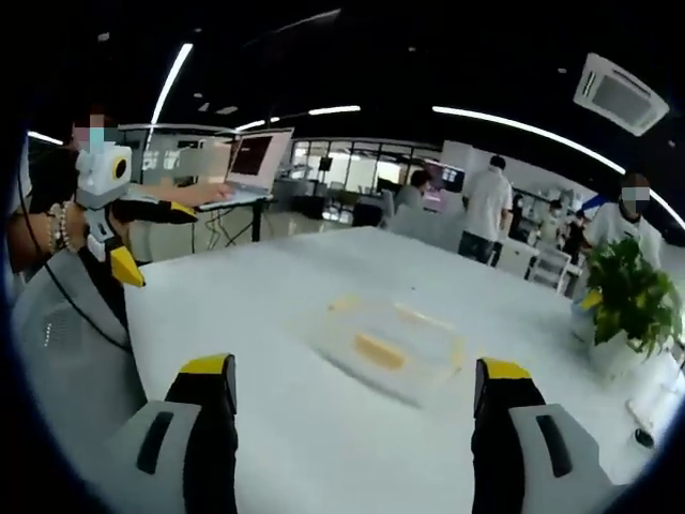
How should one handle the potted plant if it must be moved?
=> It should be grasped by its pot and kept upright, so that the leaves are not damaged.
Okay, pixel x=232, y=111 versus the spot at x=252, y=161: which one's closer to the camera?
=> the spot at x=252, y=161
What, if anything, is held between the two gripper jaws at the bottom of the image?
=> The gripper jaws are open and are not holding anything.
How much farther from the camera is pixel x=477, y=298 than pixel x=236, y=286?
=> about 14.9 centimetres
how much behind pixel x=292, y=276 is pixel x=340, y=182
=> about 449.0 centimetres
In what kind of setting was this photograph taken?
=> It was taken in an indoor, office-like space with a dark ceiling, bright linear lights and several people.
